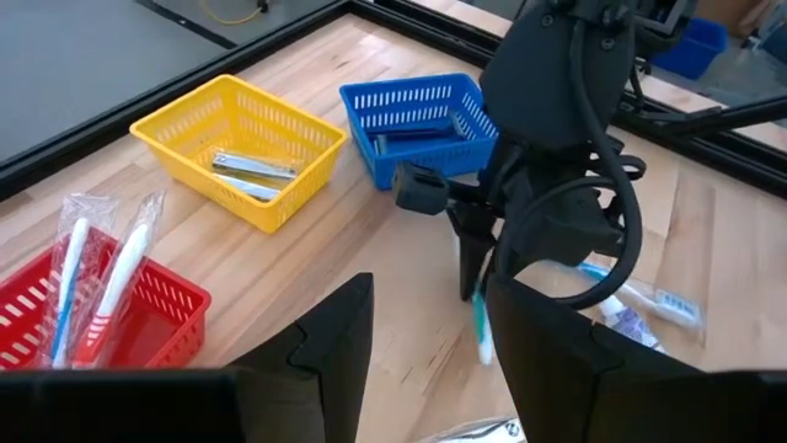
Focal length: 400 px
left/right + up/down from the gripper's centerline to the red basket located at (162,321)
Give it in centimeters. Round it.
18 centimetres to the left, 11 centimetres down

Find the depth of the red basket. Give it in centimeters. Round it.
around 29 centimetres

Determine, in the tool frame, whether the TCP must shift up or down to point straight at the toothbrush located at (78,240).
down

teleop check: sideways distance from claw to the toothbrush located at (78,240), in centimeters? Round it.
22 centimetres to the left

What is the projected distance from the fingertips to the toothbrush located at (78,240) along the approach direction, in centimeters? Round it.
around 14 centimetres

